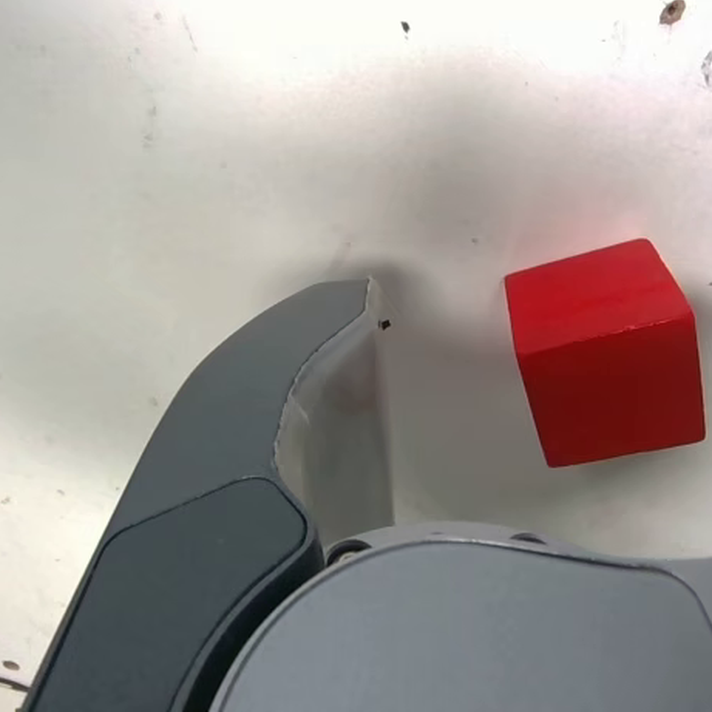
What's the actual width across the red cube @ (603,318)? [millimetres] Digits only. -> 39
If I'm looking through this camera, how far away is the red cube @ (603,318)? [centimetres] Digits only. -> 14.1
